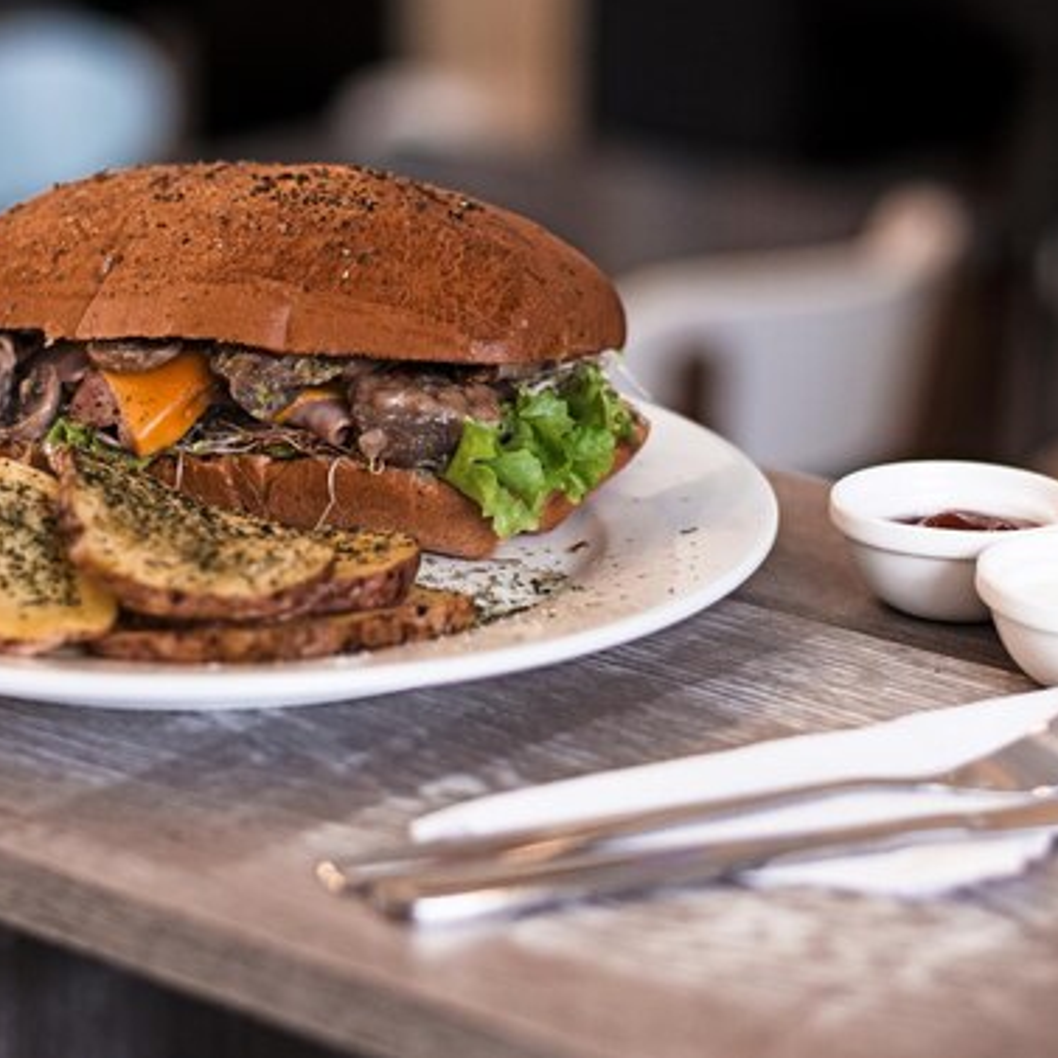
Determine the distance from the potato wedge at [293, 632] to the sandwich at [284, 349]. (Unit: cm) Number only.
14.2
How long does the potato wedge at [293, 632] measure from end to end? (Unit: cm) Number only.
8.4
